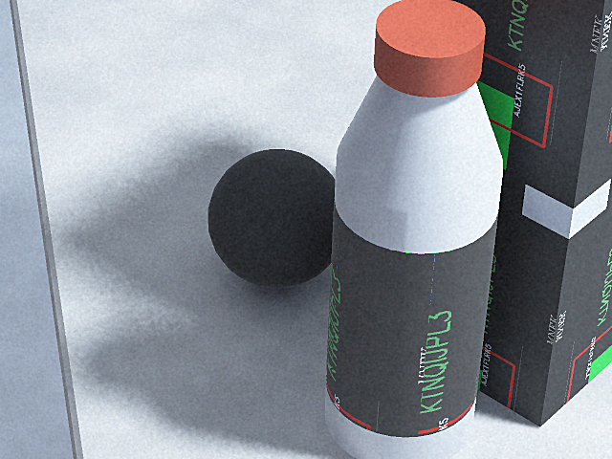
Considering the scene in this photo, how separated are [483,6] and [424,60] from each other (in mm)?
40

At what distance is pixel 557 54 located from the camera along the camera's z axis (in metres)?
0.519

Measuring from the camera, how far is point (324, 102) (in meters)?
0.738

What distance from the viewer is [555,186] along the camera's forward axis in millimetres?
545

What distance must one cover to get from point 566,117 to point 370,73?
233mm

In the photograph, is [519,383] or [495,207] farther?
[519,383]

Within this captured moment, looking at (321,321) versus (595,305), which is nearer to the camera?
(595,305)

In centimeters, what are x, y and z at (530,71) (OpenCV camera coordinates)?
(6.4, -4.5, 52.9)

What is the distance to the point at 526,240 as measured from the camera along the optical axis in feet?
1.852

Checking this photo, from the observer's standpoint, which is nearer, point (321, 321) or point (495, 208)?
point (495, 208)

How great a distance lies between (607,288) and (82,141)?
0.737ft

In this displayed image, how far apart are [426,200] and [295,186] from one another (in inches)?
4.35

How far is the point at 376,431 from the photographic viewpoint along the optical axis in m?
0.579

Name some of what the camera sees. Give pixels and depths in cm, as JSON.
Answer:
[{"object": "ball", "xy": [273, 218], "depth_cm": 62.0}]

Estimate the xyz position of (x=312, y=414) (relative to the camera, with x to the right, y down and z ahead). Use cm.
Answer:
(0.2, 6.0, 60.6)

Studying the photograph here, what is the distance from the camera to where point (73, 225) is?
67.6 centimetres

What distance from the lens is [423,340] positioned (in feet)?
1.811

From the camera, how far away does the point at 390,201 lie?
0.521 m
